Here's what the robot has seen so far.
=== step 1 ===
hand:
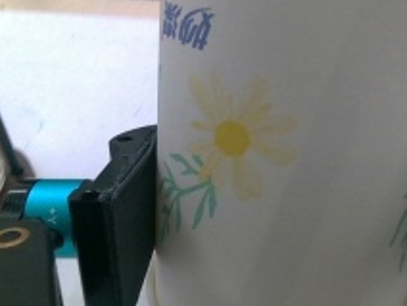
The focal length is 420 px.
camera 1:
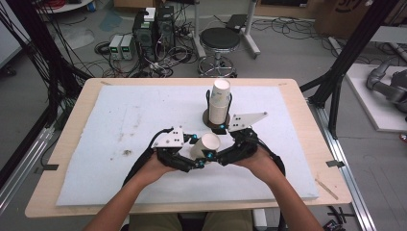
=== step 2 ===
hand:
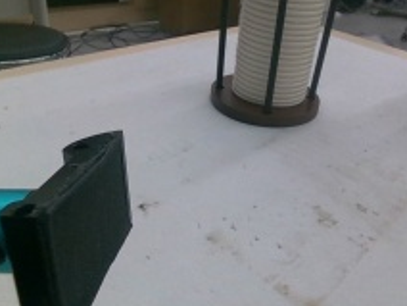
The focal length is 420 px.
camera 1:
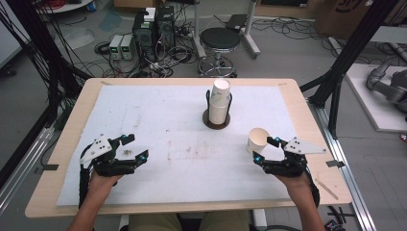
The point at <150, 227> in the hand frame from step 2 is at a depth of 25 cm.
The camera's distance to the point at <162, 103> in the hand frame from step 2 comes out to 40 cm.
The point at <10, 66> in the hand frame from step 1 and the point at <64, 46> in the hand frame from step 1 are 6 cm apart.
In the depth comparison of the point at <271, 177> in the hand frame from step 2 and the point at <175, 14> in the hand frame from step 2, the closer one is the point at <271, 177> in the hand frame from step 2.
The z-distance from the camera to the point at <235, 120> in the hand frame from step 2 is 37 cm.
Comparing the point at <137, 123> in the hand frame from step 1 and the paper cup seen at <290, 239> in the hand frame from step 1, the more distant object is the point at <137, 123> in the hand frame from step 1.
